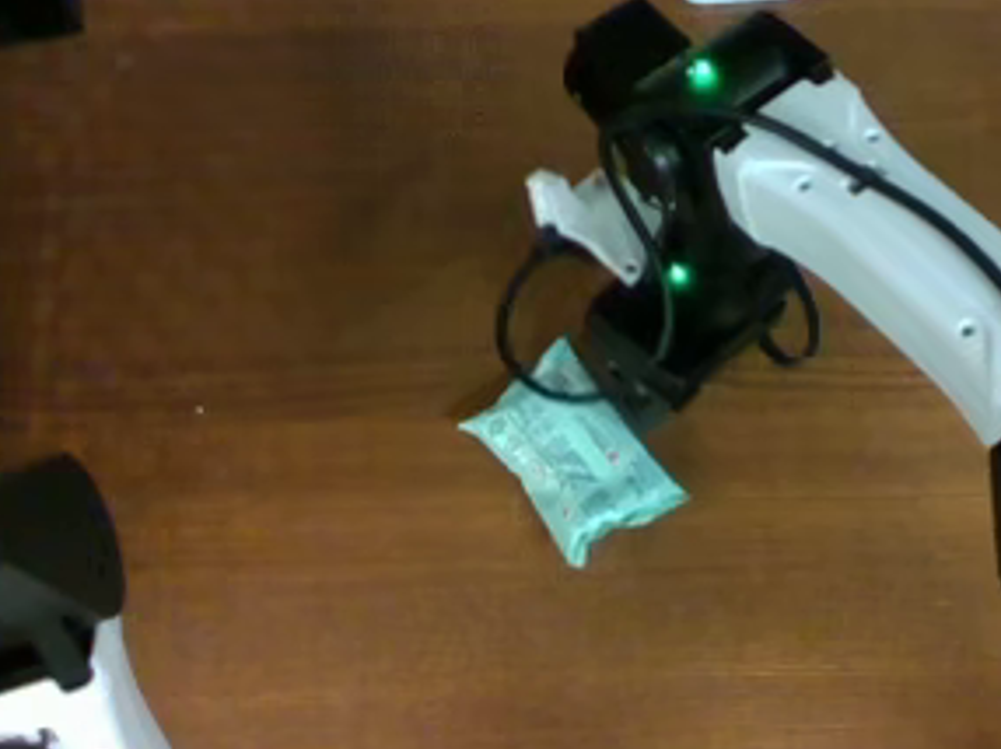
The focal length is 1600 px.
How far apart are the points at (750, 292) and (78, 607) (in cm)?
34.2
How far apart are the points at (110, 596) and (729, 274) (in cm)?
30.8
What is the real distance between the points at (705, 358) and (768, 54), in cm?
18.9
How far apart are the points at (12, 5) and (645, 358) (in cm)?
31.6
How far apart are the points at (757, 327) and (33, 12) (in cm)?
36.1
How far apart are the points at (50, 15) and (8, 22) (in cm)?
2.0
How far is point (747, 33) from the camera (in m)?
0.653
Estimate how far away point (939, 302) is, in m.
0.565
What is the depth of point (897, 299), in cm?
58.6
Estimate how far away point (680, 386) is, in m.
0.770
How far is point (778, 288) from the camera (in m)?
0.819
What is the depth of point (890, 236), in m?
0.585
